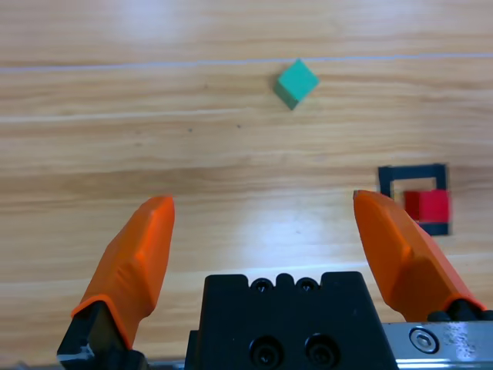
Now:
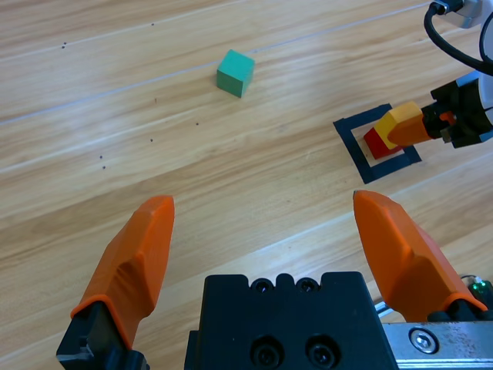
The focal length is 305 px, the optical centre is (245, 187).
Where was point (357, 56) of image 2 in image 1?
[435, 98]
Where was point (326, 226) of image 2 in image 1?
[326, 267]
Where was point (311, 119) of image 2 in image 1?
[355, 157]
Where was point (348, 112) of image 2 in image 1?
[397, 161]
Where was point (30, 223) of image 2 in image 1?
[61, 178]
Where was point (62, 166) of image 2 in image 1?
[100, 130]
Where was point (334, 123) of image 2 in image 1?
[379, 168]
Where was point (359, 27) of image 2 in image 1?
[454, 62]
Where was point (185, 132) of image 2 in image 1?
[224, 132]
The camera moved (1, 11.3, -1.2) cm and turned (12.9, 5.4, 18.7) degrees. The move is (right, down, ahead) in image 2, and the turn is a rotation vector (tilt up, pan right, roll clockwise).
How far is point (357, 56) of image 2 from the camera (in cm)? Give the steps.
Same point in image 1: (435, 98)
Lens distortion: small
With the camera's turn undone = (435, 98) rotated by (-12.9, -5.4, -18.7) degrees = (365, 125)
Parallax in y = 125 - 56 = 69 px
Pixels from centre = 125 - 187 = -62 px
Depth = (focal length * move down - pixels from centre * move ahead) / parallax = (305 * 11.3 - (-62) * (-1.2)) / 69 = (3446.5 - 74.4) / 69 = 3372.1 / 69 = 48.9 cm
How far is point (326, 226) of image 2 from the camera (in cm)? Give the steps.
Same point in image 1: (326, 267)
Lens distortion: small
With the camera's turn undone = (326, 267) rotated by (-12.9, -5.4, -18.7) degrees = (335, 314)
Parallax in y = 314 - 226 = 88 px
Pixels from centre = 314 - 187 = 127 px
Depth = (focal length * move down - pixels from centre * move ahead) / parallax = (305 * 11.3 - 127 * (-1.2)) / 88 = (3446.5 - (-152.4)) / 88 = 3598.9 / 88 = 40.9 cm
